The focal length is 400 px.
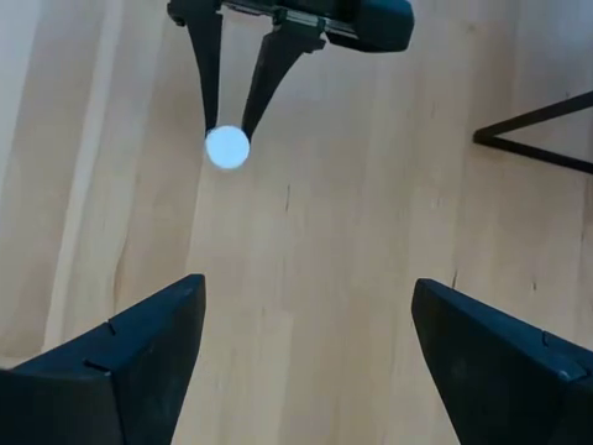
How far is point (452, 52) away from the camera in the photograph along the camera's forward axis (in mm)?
393

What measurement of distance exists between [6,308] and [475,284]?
1.288ft

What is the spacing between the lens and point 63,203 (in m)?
0.295

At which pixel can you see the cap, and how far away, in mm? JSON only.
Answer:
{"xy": [227, 147], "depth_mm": 250}

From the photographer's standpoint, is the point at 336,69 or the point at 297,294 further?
the point at 336,69

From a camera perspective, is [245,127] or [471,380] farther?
[245,127]

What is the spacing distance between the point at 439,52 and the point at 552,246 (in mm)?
220

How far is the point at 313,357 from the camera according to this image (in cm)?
33.7

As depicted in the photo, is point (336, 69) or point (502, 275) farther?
point (502, 275)

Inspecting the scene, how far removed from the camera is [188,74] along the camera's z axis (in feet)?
1.072

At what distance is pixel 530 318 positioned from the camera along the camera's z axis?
15.50 inches

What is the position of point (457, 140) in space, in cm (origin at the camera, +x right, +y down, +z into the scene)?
(15.2, -7.8, 38.7)

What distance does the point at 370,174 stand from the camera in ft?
1.186

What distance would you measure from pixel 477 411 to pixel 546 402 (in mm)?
19

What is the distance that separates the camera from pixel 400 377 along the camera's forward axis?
13.99 inches

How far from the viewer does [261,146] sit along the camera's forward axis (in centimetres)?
33.8

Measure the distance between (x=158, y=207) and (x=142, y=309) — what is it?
24.9 cm

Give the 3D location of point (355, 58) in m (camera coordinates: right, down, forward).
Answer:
(0.053, -0.148, 0.366)
